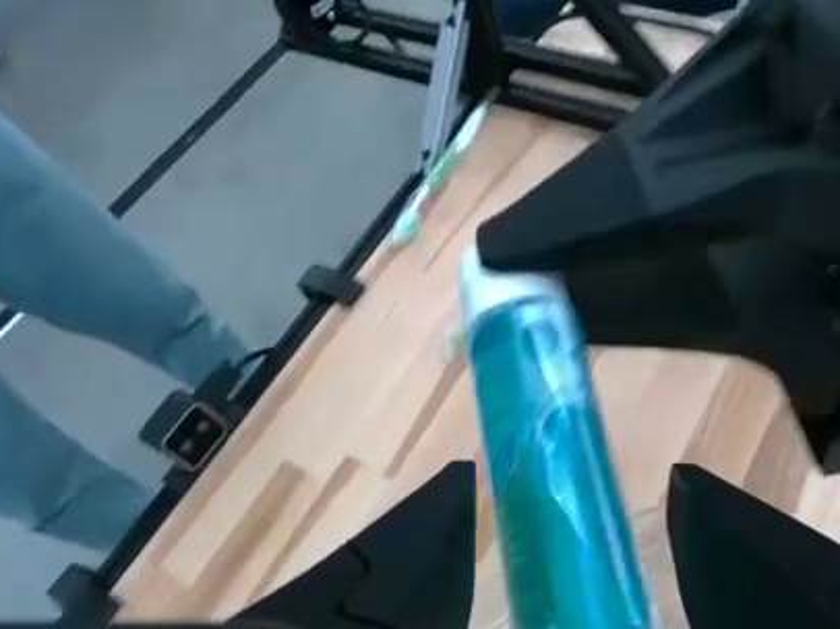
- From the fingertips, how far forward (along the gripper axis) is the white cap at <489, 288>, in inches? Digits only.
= 1.4
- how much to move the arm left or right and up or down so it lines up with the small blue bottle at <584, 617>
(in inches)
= right 0.0 and down 0.4
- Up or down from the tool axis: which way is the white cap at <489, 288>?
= up
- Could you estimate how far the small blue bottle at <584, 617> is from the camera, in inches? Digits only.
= 3.8
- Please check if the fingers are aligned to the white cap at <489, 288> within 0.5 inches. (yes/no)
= no
